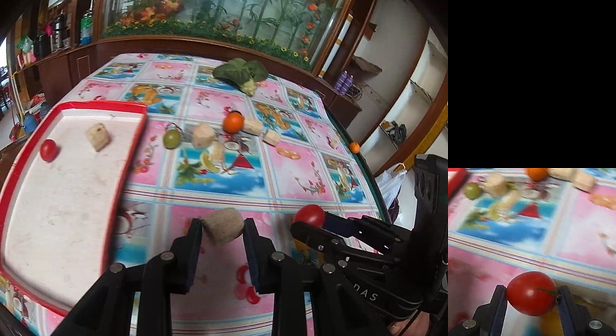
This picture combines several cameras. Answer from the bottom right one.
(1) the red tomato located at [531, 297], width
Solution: 3 cm
